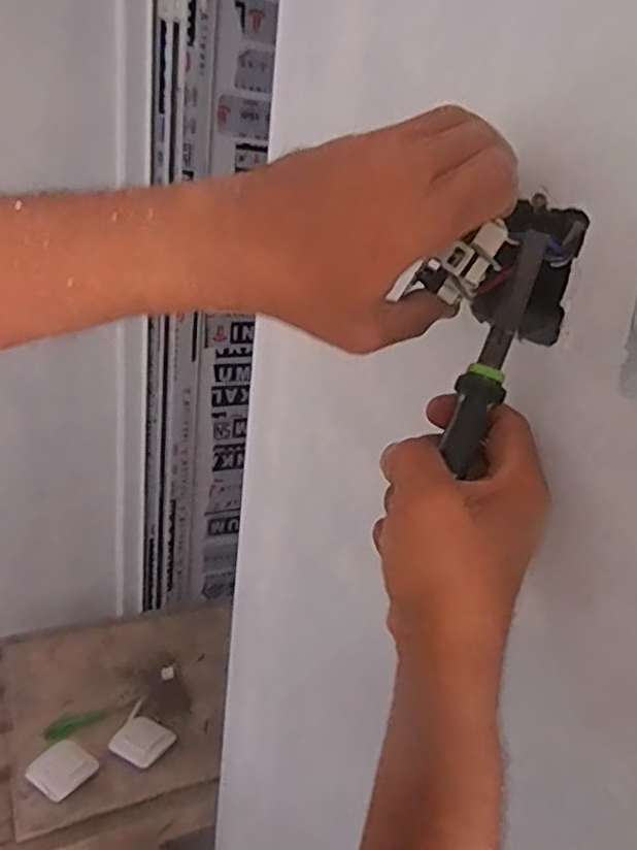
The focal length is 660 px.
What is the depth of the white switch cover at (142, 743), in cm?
105.9
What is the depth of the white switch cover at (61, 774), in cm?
100.0
